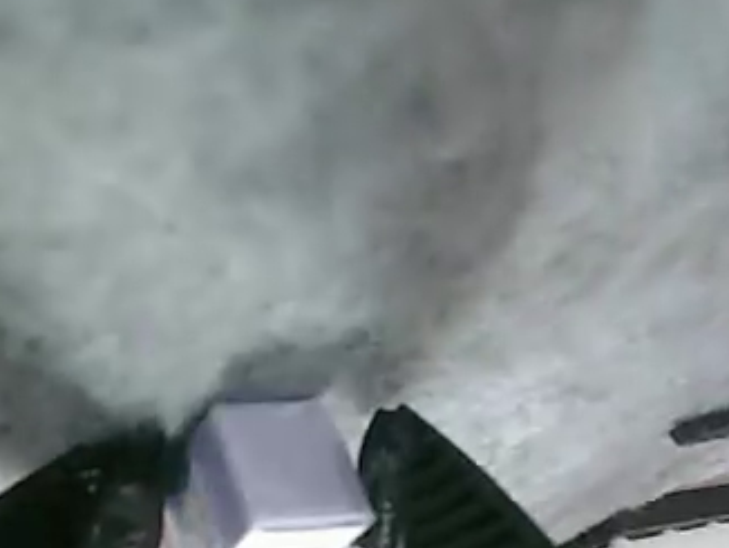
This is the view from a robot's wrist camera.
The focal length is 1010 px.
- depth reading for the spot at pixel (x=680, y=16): 10.2 cm
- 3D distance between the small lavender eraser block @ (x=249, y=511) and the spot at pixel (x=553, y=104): 5.6 cm
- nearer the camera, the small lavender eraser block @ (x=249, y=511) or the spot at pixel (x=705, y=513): the small lavender eraser block @ (x=249, y=511)
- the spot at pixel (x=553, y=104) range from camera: 10.5 cm
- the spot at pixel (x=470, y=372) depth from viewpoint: 14.9 cm
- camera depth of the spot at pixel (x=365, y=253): 11.2 cm
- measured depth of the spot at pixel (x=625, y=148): 11.7 cm
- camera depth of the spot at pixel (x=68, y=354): 10.4 cm
